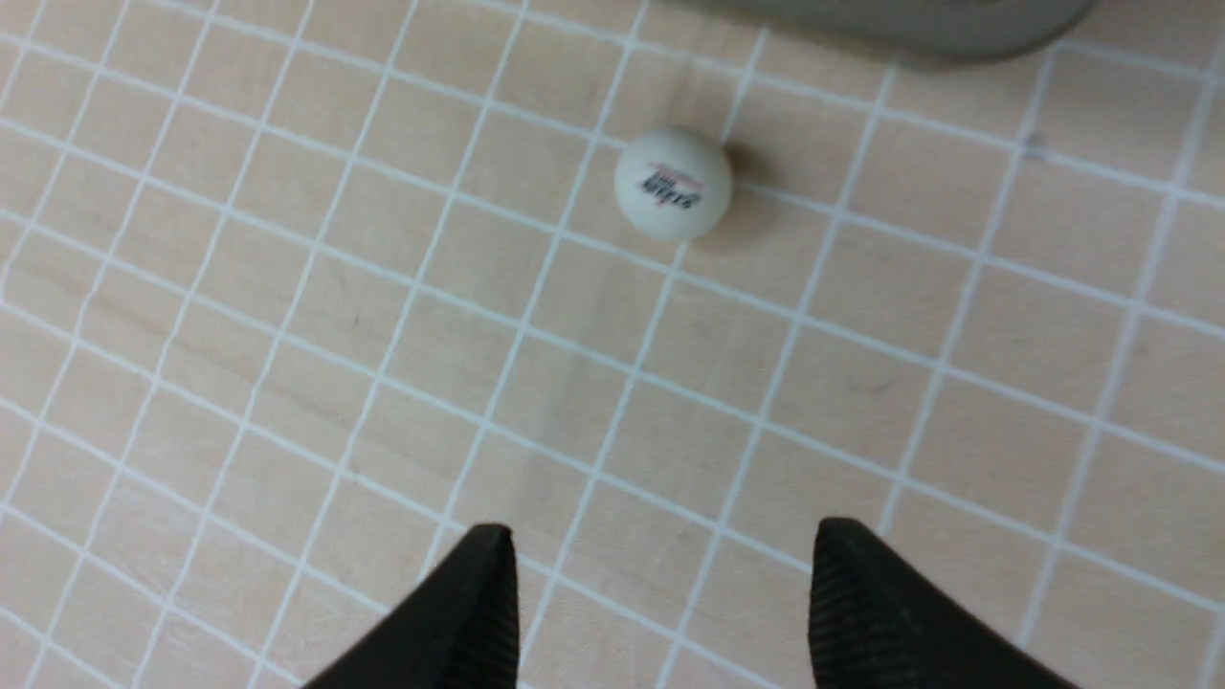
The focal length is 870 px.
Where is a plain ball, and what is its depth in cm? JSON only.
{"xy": [674, 168], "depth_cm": 27.9}
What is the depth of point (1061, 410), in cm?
27.5
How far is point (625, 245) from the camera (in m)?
0.320
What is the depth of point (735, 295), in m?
0.307
